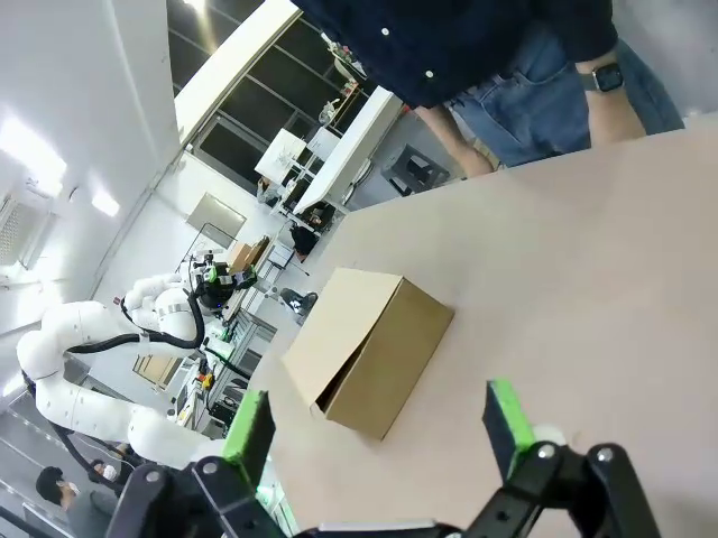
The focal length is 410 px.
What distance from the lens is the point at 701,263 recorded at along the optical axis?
229 mm

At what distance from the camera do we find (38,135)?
195.3 cm

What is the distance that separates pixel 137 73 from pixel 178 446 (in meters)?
3.31

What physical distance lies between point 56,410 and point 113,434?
0.15 meters

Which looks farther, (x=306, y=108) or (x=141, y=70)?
(x=306, y=108)

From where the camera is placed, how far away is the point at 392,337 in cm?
45.3

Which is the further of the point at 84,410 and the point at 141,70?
the point at 141,70

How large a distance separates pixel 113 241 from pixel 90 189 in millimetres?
2104

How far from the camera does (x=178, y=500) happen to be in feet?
0.30

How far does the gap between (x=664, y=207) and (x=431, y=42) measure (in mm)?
379

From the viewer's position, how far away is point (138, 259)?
5.61m

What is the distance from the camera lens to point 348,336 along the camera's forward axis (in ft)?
1.59

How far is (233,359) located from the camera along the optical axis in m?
2.30

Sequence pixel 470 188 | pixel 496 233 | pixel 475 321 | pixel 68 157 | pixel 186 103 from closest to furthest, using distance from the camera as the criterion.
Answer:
1. pixel 475 321
2. pixel 496 233
3. pixel 470 188
4. pixel 68 157
5. pixel 186 103

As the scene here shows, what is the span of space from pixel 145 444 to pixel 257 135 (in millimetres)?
6313

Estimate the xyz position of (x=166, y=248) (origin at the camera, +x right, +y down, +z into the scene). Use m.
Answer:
(-2.962, -0.465, 5.770)

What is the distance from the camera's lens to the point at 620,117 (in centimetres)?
42.4

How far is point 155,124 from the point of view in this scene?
4.07 m

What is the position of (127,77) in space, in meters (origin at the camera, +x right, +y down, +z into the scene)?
(-1.914, -1.660, 2.684)

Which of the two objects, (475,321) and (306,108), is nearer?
(475,321)

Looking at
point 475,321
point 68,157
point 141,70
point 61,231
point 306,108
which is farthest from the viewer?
point 306,108

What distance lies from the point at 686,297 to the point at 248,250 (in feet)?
8.22

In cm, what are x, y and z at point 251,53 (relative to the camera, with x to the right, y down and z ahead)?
(-179.8, -379.1, 594.1)
